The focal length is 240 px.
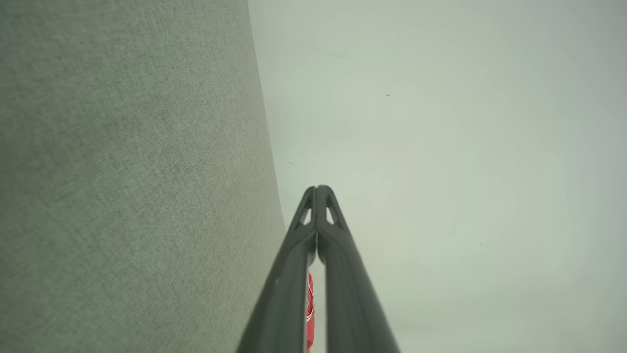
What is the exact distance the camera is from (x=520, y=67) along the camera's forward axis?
447 millimetres

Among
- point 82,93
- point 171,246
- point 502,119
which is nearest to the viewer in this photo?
point 82,93

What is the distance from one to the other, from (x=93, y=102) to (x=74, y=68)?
1.7 cm

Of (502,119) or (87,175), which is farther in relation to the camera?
(502,119)

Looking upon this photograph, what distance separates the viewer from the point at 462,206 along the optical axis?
0.596 metres

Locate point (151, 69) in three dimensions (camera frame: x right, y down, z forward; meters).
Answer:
(-0.114, -0.081, 0.157)

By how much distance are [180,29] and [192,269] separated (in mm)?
202

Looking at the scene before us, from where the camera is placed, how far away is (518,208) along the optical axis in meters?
0.580

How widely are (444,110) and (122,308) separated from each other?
0.580 meters

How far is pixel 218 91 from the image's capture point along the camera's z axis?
0.817 ft

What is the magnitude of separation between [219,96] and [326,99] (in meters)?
0.293

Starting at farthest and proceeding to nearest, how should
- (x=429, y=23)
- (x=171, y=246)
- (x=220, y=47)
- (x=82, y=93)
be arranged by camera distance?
(x=429, y=23), (x=220, y=47), (x=171, y=246), (x=82, y=93)

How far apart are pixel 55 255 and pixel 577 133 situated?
0.815 metres

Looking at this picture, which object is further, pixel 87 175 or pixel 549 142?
pixel 549 142

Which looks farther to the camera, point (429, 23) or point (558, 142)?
point (558, 142)

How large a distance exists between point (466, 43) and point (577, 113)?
29.7 centimetres

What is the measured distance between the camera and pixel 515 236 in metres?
0.615

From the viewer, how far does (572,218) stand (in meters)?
0.592

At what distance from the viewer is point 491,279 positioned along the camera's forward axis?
666 millimetres

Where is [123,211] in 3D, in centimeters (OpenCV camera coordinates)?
(-11.8, 1.5, 14.0)

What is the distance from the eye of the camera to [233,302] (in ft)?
0.926

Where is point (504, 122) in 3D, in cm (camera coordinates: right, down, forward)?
(40.4, -13.8, 49.7)

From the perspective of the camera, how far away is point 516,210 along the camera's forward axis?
58.3cm
